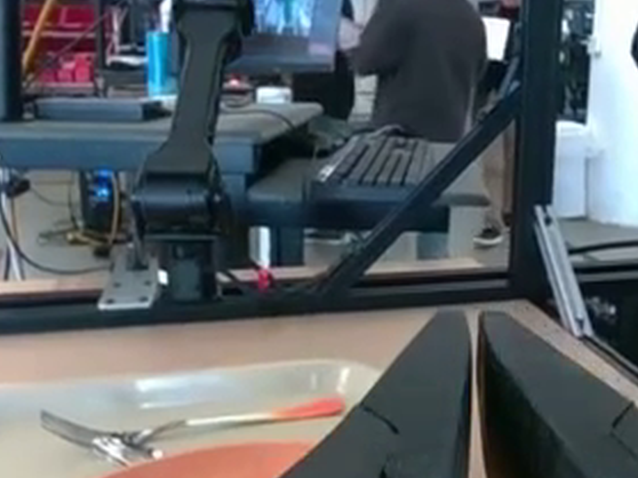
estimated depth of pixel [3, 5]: 46.3 inches
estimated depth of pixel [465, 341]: 3.6 inches
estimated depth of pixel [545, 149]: 30.8 inches
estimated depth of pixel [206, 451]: 17.6 inches
